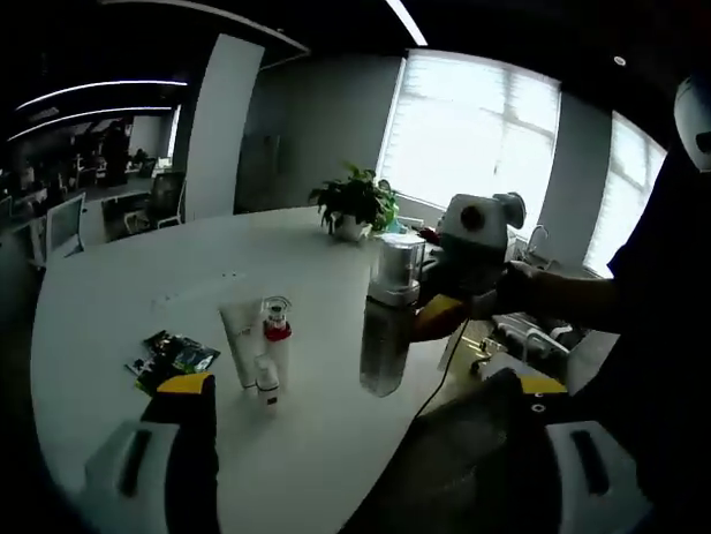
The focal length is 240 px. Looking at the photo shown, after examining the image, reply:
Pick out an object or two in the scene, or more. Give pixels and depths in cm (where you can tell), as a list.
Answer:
- white squeeze tube (237, 337): 27.5 cm
- large white desk (129, 291)
- white pot (352, 232): 112.0 cm
- red collar (275, 337): 31.5 cm
- small white bottle (266, 383): 27.4 cm

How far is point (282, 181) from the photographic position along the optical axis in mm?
3147

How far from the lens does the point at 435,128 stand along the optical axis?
7.012ft

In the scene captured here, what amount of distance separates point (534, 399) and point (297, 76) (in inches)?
153.17

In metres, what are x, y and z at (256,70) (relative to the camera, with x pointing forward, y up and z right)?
(2.147, 2.482, -1.289)

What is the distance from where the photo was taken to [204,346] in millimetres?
395

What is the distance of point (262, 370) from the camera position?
0.876 feet

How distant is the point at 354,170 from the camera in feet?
3.633

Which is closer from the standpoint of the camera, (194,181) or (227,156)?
(194,181)

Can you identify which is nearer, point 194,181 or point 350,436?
point 350,436

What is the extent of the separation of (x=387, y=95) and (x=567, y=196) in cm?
217.5

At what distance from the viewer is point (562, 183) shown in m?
1.578

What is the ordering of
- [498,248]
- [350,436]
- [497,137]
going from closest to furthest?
[498,248] < [350,436] < [497,137]

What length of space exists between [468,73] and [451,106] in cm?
48.8

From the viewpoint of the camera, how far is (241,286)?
621 millimetres

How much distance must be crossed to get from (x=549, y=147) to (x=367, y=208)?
2.101m

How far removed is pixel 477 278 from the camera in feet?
0.658

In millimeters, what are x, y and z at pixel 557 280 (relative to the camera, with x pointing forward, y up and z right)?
(225, -17, 249)
